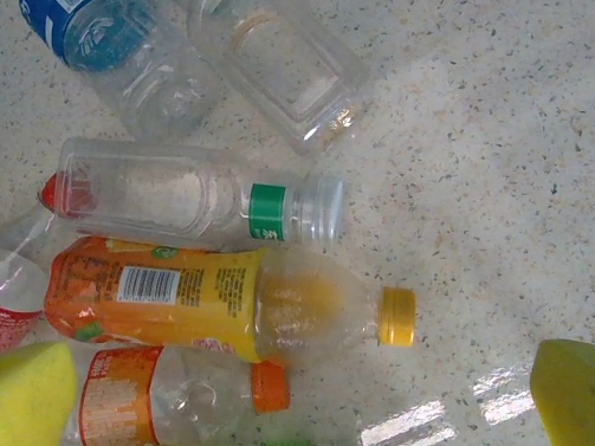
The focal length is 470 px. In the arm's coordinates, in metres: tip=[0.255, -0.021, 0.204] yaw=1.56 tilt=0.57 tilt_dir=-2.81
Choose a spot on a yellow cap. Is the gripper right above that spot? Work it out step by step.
Yellow cap: at (398, 317)
Spot straight below the gripper: (366, 270)
Error right in the picture ≈ 0.019 m
Error up in the picture ≈ -0.020 m
Picture right, in the arm's axes = (cos(yaw), sin(yaw)) = (cos(1.56), sin(1.56)) = (0.011, 1.000)
Picture up, in the arm's axes = (-sin(yaw), cos(yaw)) = (-1.000, 0.011)
Move = error right * picture right + error up * picture up = 0.019 * (0.011, 1.000) + (-0.020) * (-1.000, 0.011) = (0.020, 0.019) m
Goal = tip + move = (0.255, -0.021) + (0.020, 0.019) = (0.275, -0.002) m
Length of the move = sqrt(0.020^2 + 0.019^2) = 0.028 m
Lined up (within 0.02 m)? 0.028 >= 0.02, so no
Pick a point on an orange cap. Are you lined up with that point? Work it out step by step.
Orange cap: at (270, 387)
Spot straight below the gripper: (366, 270)
Error right in the picture ≈ -0.052 m
Error up in the picture ≈ -0.063 m
Picture right, in the arm's axes = (cos(yaw), sin(yaw)) = (cos(1.56), sin(1.56)) = (0.011, 1.000)
Picture up, in the arm's axes = (-sin(yaw), cos(yaw)) = (-1.000, 0.011)
Move = error right * picture right + error up * picture up = -0.052 * (0.011, 1.000) + (-0.063) * (-1.000, 0.011) = (0.062, -0.053) m
Goal = tip + move = (0.255, -0.021) + (0.062, -0.053) = (0.317, -0.074) m
Length of the move = sqrt(0.062^2 + (-0.053)^2) = 0.082 m
Lined up (within 0.02 m)? 0.082 >= 0.02, so no
